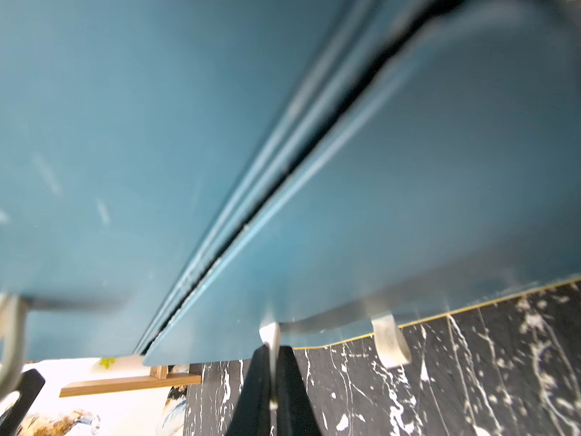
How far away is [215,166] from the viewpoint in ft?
0.129

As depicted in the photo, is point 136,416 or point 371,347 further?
point 136,416

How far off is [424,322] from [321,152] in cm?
15.8

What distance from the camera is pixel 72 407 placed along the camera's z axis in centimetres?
46.6

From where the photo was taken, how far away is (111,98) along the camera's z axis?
3.2cm

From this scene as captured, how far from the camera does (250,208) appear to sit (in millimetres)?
45

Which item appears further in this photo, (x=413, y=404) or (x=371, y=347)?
(x=371, y=347)

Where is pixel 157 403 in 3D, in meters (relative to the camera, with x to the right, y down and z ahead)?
(-0.318, 0.411, 0.552)

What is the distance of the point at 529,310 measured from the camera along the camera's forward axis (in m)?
0.122

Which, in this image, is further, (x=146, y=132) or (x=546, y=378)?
(x=546, y=378)

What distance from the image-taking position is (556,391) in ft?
0.366

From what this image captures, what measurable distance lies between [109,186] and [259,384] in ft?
0.207

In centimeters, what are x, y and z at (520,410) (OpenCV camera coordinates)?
(10.5, 8.2, 11.9)

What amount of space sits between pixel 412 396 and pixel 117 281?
17.8cm

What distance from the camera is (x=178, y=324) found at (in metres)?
0.087

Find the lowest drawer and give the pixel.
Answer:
[405,188]

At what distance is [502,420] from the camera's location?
0.122 metres
